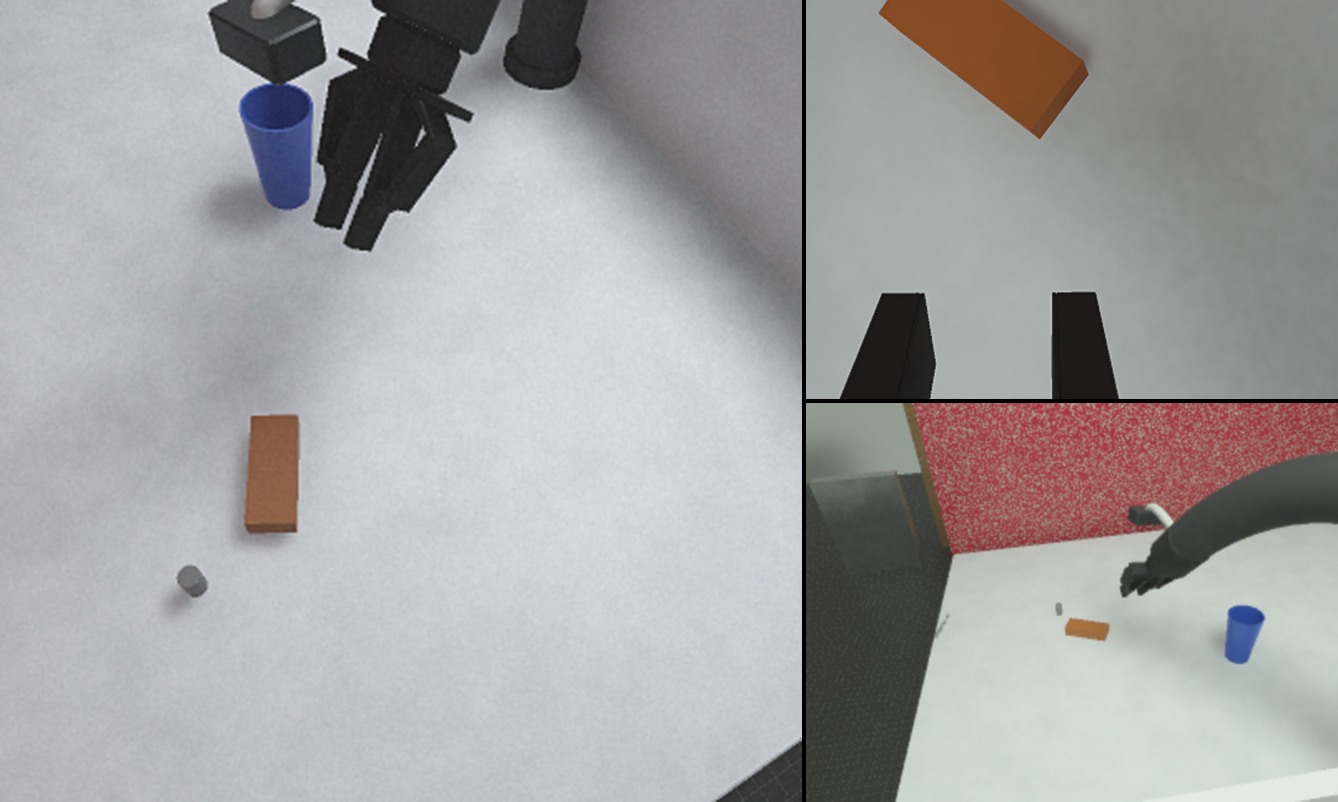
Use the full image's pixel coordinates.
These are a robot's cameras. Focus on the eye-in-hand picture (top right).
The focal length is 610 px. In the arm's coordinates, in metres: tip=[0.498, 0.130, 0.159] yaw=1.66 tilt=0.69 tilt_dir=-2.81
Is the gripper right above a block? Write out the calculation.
Block: at (984, 42)
Where the gripper would land if lowered vertically: (1086, 286)
Error right in the picture ≈ -0.043 m
Error up in the picture ≈ 0.112 m
Picture right, in the arm's axes = (cos(yaw), sin(yaw)) = (cos(1.66), sin(1.66)) = (-0.089, 0.996)
Picture up, in the arm's axes = (-sin(yaw), cos(yaw)) = (-0.996, -0.089)
Move = error right × picture right + error up × picture up = -0.043 × (-0.089, 0.996) + 0.112 × (-0.996, -0.089) = (-0.108, -0.053) m
Goal = tip + move = (0.498, 0.130) + (-0.108, -0.053) = (0.390, 0.077) m
Length of the move = √((-0.108)² + (-0.053)²) = 0.120 m
Lined up (within 0.02 m)? 0.120 ≥ 0.02, so no
